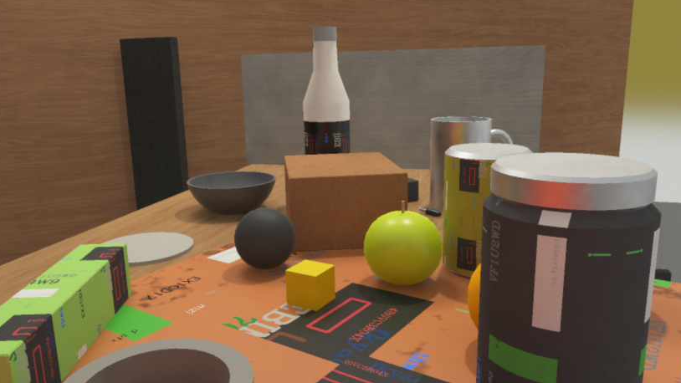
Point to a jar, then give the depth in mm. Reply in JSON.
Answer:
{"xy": [566, 278], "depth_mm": 232}

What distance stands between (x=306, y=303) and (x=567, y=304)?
234mm

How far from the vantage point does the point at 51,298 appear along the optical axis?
0.344m

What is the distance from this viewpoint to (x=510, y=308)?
0.249m

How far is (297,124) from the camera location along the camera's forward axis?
41.20 inches

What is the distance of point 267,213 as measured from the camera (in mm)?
501

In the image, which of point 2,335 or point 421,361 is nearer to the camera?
point 2,335

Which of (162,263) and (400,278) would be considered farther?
(162,263)

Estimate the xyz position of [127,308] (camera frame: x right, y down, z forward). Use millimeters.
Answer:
(-168, 92, 437)

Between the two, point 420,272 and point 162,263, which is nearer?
point 420,272

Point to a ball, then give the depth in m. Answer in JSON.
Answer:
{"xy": [264, 238], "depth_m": 0.488}

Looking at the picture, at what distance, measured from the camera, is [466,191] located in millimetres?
468

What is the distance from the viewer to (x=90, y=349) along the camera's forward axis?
1.221 feet

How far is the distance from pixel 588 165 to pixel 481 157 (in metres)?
0.204

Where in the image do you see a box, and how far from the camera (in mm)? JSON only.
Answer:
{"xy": [340, 197], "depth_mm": 558}

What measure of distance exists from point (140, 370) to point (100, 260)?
12.3cm

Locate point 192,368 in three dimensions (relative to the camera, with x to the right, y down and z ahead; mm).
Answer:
(-87, 104, 325)

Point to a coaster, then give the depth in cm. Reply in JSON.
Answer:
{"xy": [154, 247], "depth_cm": 57.6}

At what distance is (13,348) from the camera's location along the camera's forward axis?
28.3 cm

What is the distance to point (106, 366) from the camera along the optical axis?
30.4 cm

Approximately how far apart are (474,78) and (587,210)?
75.3cm
